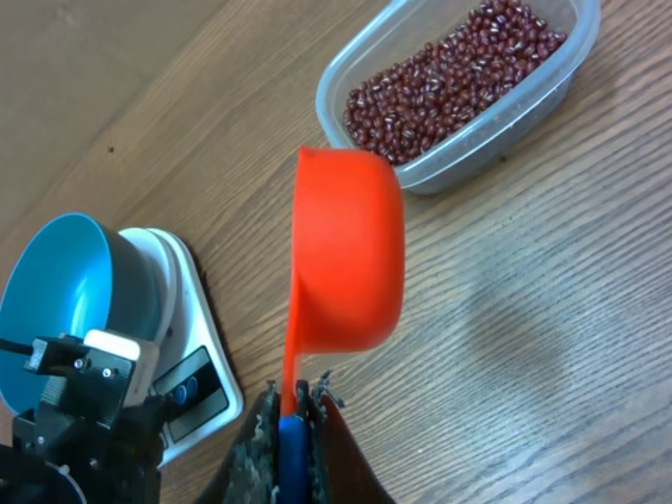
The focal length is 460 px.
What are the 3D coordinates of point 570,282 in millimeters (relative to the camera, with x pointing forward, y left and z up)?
(276, -138, -18)

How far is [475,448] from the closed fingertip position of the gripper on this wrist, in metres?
0.218

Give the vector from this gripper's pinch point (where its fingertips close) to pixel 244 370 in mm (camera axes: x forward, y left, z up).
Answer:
(276, 70, -63)

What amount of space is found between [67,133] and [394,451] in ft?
1.818

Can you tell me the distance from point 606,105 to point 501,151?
2.57 inches

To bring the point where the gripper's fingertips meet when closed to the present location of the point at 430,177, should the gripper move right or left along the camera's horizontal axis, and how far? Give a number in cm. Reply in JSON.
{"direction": "right", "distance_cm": 6.0}

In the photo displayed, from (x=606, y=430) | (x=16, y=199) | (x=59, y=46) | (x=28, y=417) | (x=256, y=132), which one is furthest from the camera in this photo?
(x=16, y=199)

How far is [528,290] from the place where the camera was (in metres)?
0.285

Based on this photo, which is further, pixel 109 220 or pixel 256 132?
pixel 109 220

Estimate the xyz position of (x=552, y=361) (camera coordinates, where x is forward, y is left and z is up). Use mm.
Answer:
(269, -124, -63)

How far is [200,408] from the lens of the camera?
1.186ft

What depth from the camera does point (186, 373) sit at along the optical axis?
373 millimetres

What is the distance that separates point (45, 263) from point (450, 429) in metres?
0.376

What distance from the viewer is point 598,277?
26.9cm

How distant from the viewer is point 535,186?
300 millimetres

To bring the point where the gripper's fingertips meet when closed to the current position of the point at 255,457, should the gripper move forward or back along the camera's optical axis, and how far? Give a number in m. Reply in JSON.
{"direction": "back", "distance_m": 0.030}

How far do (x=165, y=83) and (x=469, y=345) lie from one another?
464 millimetres

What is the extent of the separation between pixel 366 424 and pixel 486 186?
181mm

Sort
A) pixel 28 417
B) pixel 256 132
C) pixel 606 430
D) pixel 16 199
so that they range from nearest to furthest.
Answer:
pixel 606 430
pixel 28 417
pixel 256 132
pixel 16 199

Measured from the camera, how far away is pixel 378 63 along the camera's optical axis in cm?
31.7

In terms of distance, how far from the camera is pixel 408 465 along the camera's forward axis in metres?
0.291

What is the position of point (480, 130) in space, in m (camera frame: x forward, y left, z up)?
(0.249, -0.078, 0.065)

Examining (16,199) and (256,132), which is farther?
(16,199)

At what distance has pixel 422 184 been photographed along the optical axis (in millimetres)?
293

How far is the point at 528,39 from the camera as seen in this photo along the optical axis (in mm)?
291

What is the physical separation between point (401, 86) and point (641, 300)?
19.2 centimetres

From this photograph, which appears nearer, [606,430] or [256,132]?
[606,430]
